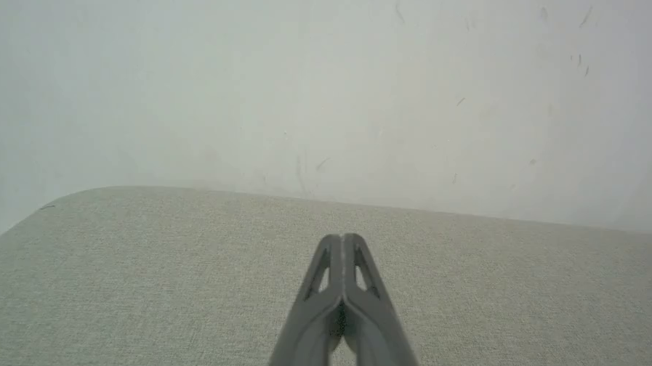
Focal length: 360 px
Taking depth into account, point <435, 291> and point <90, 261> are 298 millimetres apart.
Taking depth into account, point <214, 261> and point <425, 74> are 387 millimetres apart.
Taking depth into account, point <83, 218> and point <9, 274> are 88 millimetres apart.
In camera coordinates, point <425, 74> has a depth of 518 millimetres.
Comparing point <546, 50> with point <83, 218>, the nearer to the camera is point <83, 218>.
